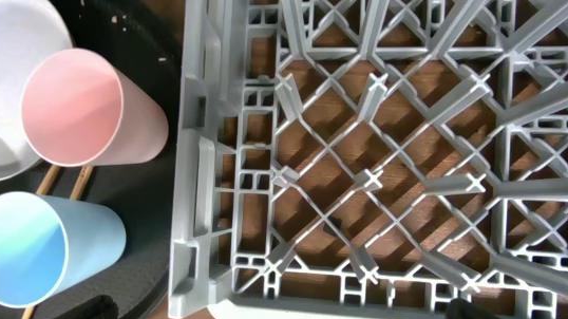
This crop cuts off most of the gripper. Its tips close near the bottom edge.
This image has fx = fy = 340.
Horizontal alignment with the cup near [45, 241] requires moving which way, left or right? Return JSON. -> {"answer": "left"}
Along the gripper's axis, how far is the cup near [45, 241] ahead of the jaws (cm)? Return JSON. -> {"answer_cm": 16}
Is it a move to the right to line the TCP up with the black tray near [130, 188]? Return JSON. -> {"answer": false}
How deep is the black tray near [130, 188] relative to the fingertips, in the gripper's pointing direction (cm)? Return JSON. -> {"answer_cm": 21}
